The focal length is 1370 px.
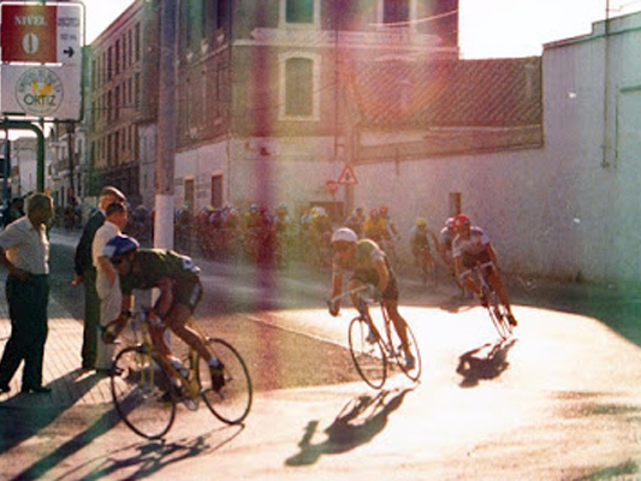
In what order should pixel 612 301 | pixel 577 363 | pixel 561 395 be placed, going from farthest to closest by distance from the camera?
pixel 612 301 > pixel 577 363 > pixel 561 395

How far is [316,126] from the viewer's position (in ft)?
170

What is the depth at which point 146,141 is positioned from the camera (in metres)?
69.7

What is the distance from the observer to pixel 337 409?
11.3 metres

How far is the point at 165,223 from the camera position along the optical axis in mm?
14079

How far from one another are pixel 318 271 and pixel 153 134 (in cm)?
3590

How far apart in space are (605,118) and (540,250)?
3.83m

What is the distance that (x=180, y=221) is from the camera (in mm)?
49772

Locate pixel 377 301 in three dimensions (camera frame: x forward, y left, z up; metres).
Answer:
(13.35, -0.55, -0.59)

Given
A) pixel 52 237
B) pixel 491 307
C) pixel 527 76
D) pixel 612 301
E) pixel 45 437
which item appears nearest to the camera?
pixel 45 437

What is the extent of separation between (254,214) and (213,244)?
3156mm

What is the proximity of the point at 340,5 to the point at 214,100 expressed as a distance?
6532 millimetres

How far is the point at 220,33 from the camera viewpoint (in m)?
53.9

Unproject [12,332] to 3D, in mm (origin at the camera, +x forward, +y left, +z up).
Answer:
(11879, 2662, -796)

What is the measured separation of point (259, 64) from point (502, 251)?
20738 mm

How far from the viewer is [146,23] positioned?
69.4 metres

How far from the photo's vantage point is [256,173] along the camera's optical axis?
51.7 meters

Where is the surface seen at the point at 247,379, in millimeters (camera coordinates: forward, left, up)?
(10459, 559, -1059)

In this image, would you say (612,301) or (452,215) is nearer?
(612,301)

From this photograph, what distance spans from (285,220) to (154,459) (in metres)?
29.2

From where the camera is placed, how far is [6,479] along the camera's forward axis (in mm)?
8324

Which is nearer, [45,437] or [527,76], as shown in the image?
[45,437]

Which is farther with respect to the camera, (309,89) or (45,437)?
(309,89)
